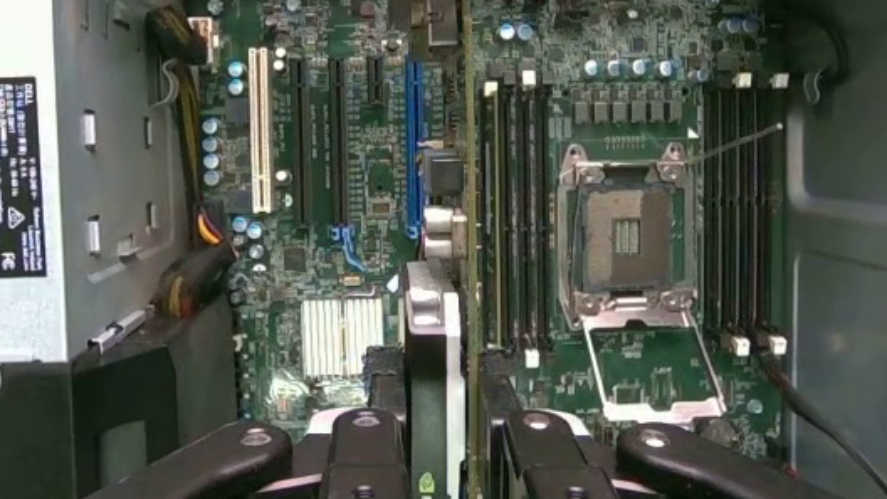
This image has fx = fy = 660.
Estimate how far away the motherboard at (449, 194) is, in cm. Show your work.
True size ≈ 31.5 cm
Endpoints: (205, 194), (780, 194)
Size in pixels = 780 − 205 = 575 px
Depth = focal length × true size ÷ size in pixels = 660 × 31.5 ÷ 575 = 36.2 cm
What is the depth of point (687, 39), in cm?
36.1
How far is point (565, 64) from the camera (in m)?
0.359
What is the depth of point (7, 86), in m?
0.210
